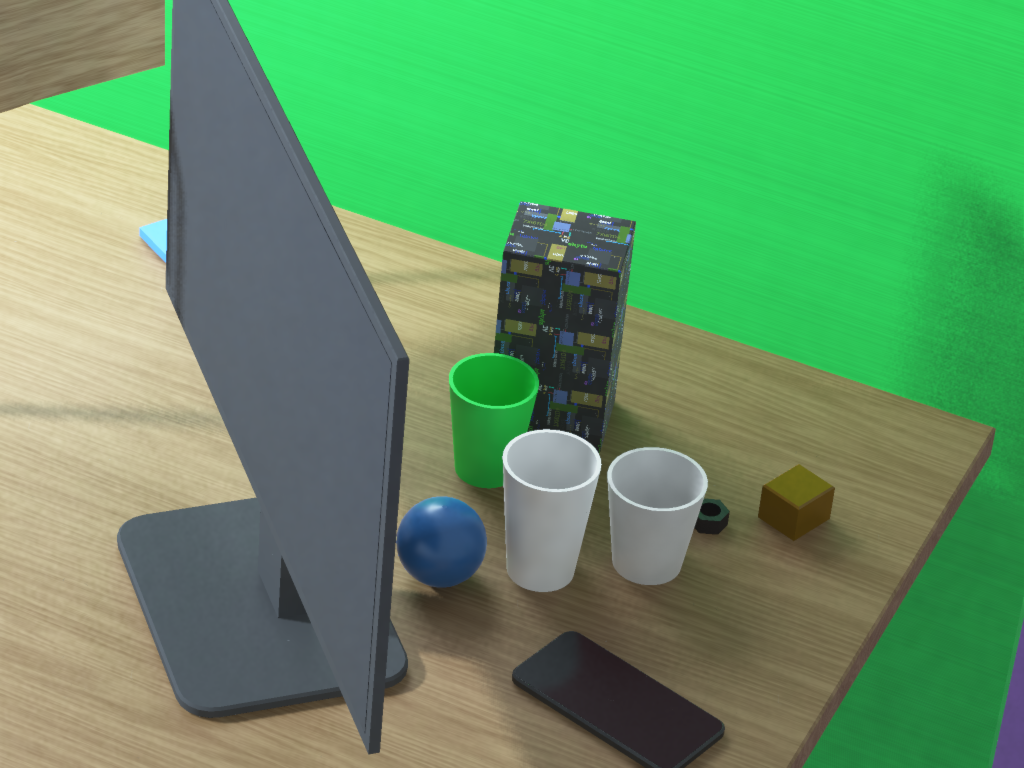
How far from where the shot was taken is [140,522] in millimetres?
2772

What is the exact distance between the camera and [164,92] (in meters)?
3.418

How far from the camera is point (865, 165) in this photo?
3128 millimetres

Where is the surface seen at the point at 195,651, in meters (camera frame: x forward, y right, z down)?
(2.665, -0.225, 0.191)

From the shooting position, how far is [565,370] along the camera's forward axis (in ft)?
9.361

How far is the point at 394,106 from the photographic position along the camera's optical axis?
130.36 inches

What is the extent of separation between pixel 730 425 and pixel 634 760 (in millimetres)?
399

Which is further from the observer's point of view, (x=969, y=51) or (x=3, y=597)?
(x=969, y=51)

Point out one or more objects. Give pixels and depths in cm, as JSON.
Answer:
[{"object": "cup", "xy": [488, 413], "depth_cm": 279.5}, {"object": "block", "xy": [796, 502], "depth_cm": 281.2}]

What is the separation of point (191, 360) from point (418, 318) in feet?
0.631

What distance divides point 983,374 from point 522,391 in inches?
20.70

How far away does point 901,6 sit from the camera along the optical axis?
3029 millimetres

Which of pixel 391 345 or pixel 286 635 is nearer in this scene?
pixel 391 345

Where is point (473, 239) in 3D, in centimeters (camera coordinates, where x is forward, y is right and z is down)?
(335.5, -3.5, -13.0)

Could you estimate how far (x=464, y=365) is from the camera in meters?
2.836

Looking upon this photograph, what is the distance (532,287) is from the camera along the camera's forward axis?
9.228 ft

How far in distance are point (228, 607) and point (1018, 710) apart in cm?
137.6

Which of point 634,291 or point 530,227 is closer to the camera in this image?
point 530,227
